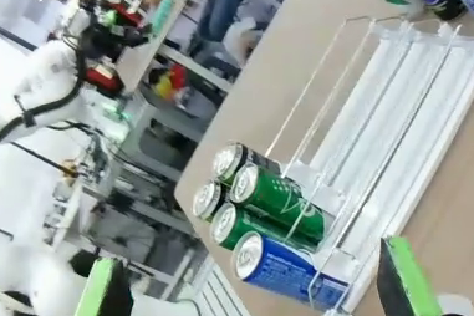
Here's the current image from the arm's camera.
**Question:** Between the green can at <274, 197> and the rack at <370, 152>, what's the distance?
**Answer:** It's about 15.1 cm.

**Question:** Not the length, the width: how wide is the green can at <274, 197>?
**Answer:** Close to 5.4 cm.

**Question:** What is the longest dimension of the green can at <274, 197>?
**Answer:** 13.1 cm, roughly.

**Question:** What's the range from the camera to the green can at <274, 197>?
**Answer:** I'd say 51.3 cm.

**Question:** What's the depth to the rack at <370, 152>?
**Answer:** 58.2 cm, roughly.

